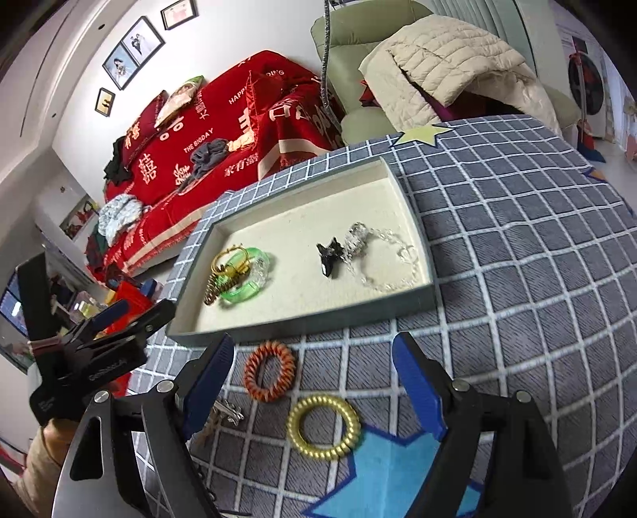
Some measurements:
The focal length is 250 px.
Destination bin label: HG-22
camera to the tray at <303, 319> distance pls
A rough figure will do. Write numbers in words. Nineteen centimetres
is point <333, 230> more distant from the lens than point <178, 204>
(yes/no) No
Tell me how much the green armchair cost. The photo doesn't show what the green armchair cost, so I can't tell.
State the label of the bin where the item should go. The destination bin label is HG-22.
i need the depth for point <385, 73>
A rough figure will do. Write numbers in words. Fifty-two centimetres
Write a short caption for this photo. Robot gripper above a table of accessories
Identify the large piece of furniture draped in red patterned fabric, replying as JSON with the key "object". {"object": "sofa"}
